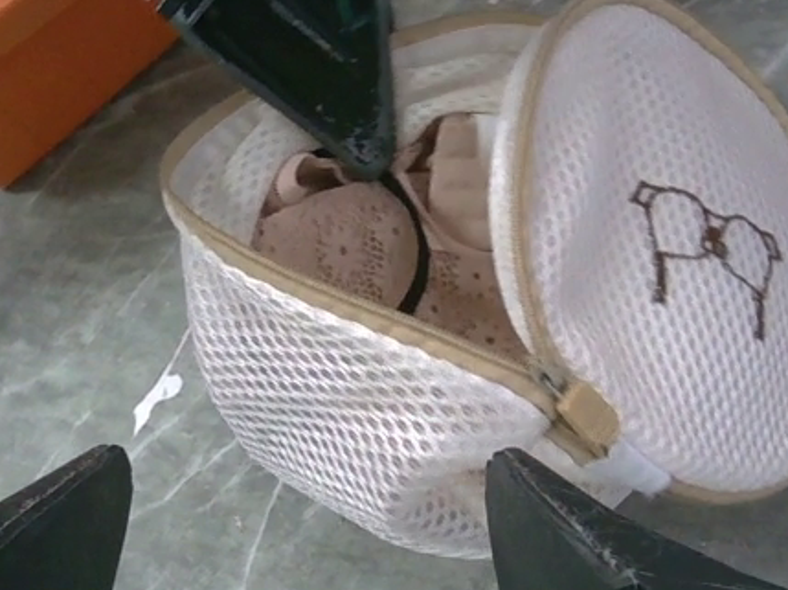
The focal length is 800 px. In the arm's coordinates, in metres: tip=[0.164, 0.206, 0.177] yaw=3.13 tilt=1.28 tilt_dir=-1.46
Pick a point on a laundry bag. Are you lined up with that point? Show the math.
Laundry bag: pixel (623, 339)
Going straight down, the gripper lands at: (423, 531)
Error right in the image ≈ 0.057 m
Error up in the image ≈ 0.047 m
Image right, in the arm's axes = (cos(yaw), sin(yaw)) = (cos(3.13), sin(3.13)) = (-1.000, 0.012)
Image up, in the arm's axes = (-sin(yaw), cos(yaw)) = (-0.012, -1.000)
Move = error right × image right + error up × image up = 0.057 × (-1.000, 0.012) + 0.047 × (-0.012, -1.000) = (-0.058, -0.046) m
New position = tip + move = (0.164, 0.206) + (-0.058, -0.046) = (0.106, 0.160) m
Length of the move = √((-0.058)² + (-0.046)²) = 0.074 m
Lined up (within 0.02 m)? 0.074 ≥ 0.02, so no
